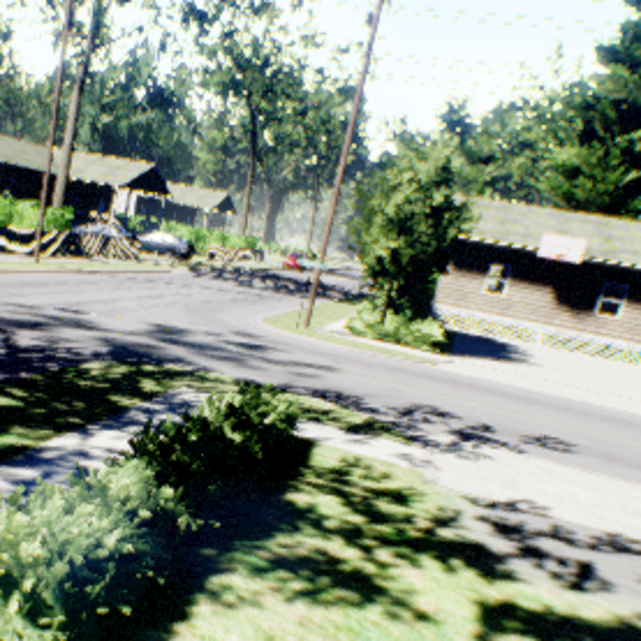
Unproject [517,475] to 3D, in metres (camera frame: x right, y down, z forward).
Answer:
(3.03, 2.52, 12.53)

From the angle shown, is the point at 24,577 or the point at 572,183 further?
the point at 572,183

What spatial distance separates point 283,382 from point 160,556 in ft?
33.6

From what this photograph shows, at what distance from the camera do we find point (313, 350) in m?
22.2

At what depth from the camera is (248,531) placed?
7.71 m

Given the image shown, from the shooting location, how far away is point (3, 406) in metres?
9.59

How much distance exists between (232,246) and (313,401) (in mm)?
57547

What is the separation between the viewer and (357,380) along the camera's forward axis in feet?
61.0

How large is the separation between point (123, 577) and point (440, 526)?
16.4 ft

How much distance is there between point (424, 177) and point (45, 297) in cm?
1274

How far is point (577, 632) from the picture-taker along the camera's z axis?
7.32m

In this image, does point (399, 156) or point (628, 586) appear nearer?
point (628, 586)

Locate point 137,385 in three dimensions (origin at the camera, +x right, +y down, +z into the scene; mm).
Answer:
(-3188, 1123, 12607)

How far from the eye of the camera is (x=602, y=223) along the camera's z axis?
4236cm

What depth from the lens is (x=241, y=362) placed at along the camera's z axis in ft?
57.9

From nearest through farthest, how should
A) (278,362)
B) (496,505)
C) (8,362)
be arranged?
(496,505) < (8,362) < (278,362)

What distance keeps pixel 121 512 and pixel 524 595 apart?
452 cm

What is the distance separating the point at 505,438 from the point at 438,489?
4872 mm

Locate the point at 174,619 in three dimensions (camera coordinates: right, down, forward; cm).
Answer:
(-113, 237, 555)

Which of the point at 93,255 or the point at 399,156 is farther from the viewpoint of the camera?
the point at 93,255

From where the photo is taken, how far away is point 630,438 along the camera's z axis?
18.7m

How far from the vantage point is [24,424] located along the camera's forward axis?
9.03m

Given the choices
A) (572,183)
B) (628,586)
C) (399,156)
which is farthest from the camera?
(572,183)
